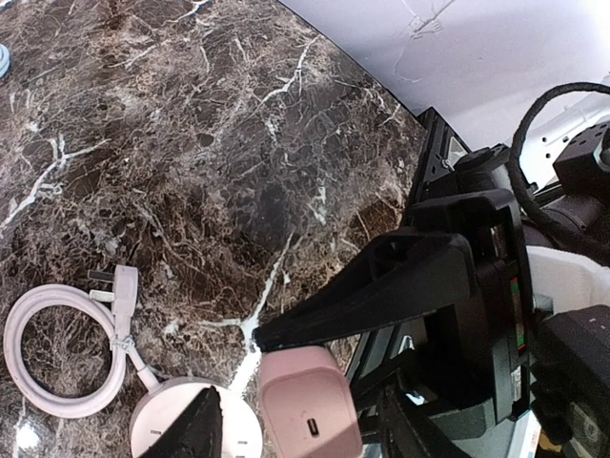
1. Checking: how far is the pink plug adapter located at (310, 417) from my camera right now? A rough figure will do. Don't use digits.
nine centimetres
